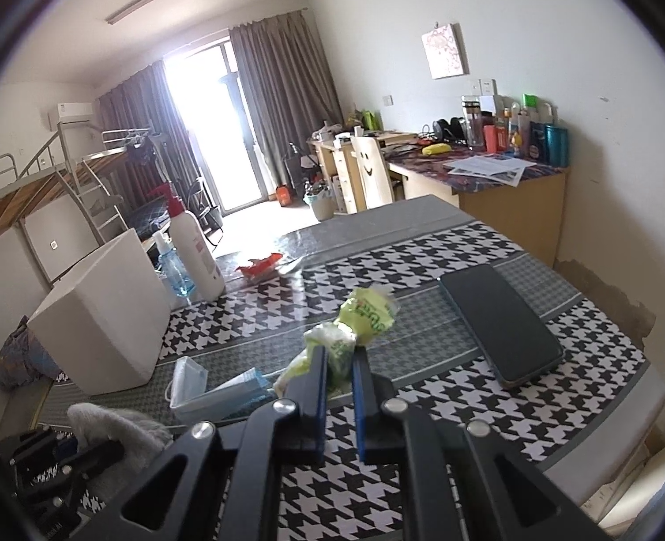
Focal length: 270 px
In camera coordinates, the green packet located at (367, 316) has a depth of 126 mm.
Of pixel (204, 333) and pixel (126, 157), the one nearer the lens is pixel (204, 333).
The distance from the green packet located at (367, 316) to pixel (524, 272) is 285 mm.
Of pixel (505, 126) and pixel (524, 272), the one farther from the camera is pixel (505, 126).
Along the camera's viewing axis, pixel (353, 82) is 2426 mm out.
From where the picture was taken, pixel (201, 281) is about 388 mm away.
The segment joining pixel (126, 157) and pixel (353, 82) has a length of 2716 mm.
